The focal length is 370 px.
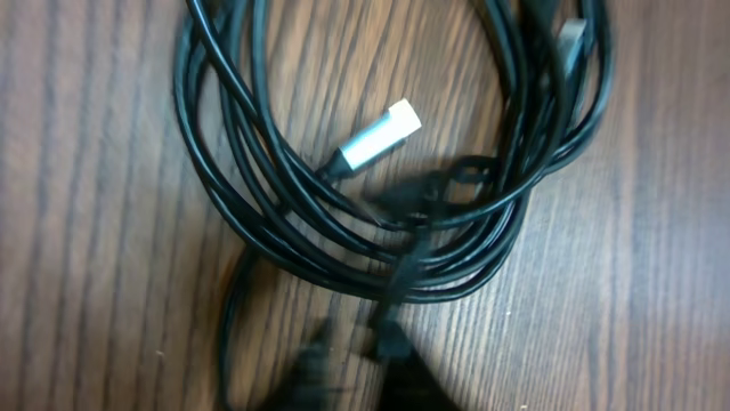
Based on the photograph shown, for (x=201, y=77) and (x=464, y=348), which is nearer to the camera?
(x=201, y=77)

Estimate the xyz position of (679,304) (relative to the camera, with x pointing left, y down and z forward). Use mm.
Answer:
(-161, 50, 189)

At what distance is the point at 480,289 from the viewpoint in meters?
0.15

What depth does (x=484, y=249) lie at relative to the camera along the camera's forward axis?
140mm

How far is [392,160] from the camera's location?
0.14 metres

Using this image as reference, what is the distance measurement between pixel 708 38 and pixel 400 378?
9.48 inches

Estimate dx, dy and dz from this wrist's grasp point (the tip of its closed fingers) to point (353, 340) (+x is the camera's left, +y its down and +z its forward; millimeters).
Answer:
(4, 16, 42)

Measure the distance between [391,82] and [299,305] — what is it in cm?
8.9

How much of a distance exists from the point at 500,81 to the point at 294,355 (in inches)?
5.30

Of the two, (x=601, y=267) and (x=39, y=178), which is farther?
(x=601, y=267)

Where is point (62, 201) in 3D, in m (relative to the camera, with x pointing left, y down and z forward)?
(0.091, -0.001, 0.110)

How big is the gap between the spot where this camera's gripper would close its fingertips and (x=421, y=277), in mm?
43

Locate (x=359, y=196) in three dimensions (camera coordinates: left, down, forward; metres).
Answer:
(0.002, -0.003, 0.137)

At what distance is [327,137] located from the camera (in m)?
0.13

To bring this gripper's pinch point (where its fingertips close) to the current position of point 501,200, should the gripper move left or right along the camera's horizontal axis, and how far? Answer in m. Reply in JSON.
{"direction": "right", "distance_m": 0.050}

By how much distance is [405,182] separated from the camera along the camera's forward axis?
14.2 cm

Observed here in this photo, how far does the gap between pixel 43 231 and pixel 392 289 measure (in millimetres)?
110

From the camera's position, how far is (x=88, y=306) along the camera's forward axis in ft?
0.37

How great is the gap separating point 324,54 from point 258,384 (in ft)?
0.39

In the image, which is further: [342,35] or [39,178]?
[342,35]

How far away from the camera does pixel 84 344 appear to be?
11.3cm

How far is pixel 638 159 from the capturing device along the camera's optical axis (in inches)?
6.99

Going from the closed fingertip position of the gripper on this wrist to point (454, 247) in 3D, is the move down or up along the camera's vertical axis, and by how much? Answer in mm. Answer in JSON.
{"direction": "up", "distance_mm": 18}

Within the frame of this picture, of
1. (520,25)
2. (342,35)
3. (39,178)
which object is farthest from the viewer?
(520,25)

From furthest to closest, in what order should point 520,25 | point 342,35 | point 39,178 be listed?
point 520,25 → point 342,35 → point 39,178

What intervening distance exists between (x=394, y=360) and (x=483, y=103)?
0.380ft

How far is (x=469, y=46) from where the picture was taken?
14.9cm
